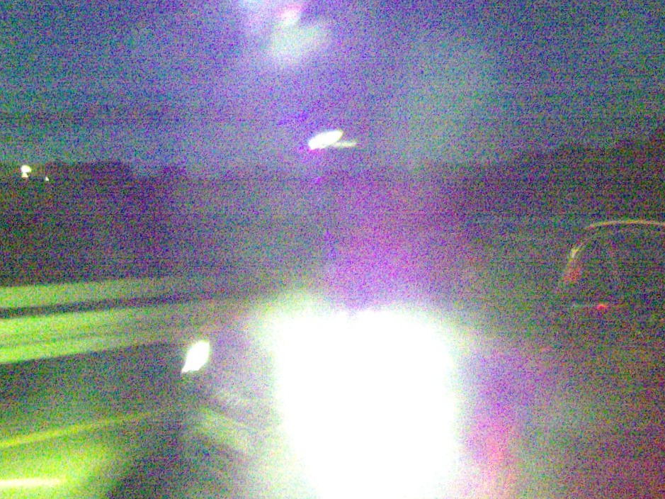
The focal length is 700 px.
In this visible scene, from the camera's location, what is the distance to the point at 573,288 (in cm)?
492

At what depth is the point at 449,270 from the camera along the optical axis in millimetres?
5074

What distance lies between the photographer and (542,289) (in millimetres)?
4809

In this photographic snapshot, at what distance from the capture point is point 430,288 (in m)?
4.56

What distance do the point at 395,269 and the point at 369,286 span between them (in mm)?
453

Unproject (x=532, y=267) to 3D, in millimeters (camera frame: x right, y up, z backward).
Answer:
(1688, -141, -5997)

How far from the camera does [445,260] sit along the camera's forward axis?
4.76 meters

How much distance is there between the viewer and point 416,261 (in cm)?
511

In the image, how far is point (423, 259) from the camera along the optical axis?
5.21 meters

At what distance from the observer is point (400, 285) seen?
4632 mm

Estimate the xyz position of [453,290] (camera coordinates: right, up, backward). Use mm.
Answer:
(934, -297, -5471)

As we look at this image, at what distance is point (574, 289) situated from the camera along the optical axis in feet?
14.6

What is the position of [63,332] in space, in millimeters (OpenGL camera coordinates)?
(-18778, -5506, -49136)
